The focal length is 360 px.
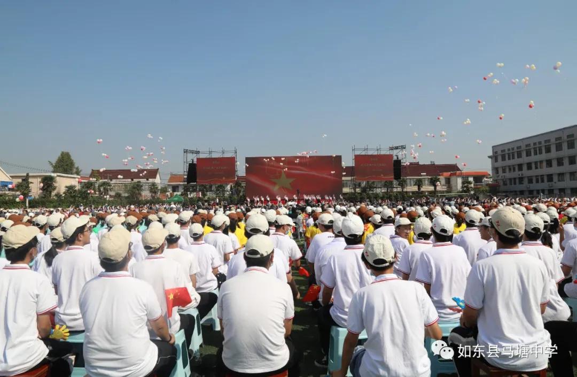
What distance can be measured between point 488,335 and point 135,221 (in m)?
6.06

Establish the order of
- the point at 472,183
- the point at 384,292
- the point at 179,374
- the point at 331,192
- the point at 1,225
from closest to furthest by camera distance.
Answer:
the point at 384,292, the point at 179,374, the point at 1,225, the point at 331,192, the point at 472,183

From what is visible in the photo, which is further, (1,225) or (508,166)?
(508,166)

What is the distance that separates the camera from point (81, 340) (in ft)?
10.6

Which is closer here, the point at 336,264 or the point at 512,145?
the point at 336,264

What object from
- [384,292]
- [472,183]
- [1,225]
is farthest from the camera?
[472,183]

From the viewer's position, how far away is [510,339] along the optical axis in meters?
2.29

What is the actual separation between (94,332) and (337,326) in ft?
6.64

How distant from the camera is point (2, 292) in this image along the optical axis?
2.36 meters

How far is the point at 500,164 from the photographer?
192 ft

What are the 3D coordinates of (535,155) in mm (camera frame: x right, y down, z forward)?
(35263, -4661, 51125)

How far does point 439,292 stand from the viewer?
10.8 feet

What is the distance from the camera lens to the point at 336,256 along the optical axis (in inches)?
130

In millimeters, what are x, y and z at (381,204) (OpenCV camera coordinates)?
(5758, 957, 22078)

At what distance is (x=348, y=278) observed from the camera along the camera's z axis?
324 centimetres

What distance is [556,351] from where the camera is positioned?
293 cm

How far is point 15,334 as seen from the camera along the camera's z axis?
2373mm

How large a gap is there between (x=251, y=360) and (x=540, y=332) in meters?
1.88

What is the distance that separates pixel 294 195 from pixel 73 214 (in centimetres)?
2147

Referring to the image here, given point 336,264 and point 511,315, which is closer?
point 511,315

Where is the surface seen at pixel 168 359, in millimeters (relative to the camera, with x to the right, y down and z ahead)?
(-892, 1262, 2646)

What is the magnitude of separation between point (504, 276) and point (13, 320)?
3.23 meters

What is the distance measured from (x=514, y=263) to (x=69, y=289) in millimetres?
3698
